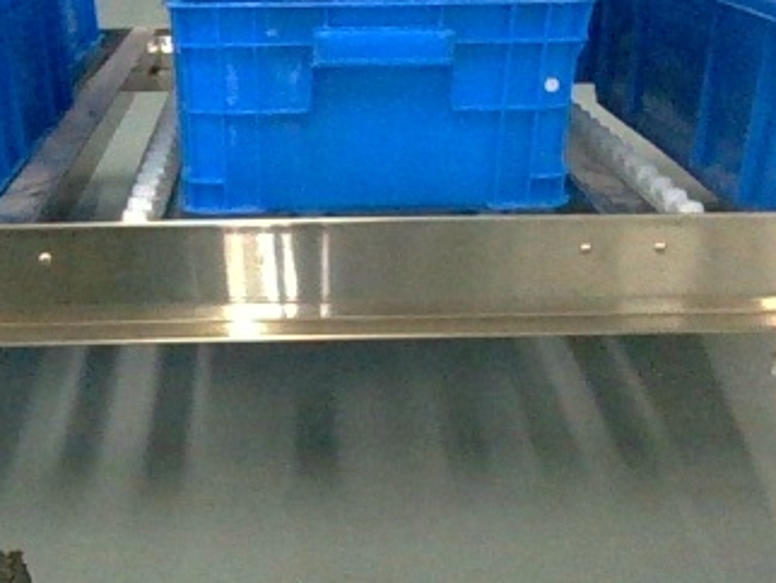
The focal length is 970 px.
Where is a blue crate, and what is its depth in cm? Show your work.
Position in the image: (396, 78)
Edges: (178, 83), (568, 76)
Apparent span = √((568 − 178)² + (83 − 76)²) = 390 px
True span ≈ 29.9 cm
Depth = focal length × true span ÷ apparent span = 970 × 29.9 ÷ 390 = 74.4 cm
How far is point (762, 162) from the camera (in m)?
0.754
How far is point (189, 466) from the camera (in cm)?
111.7
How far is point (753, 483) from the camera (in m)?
1.131
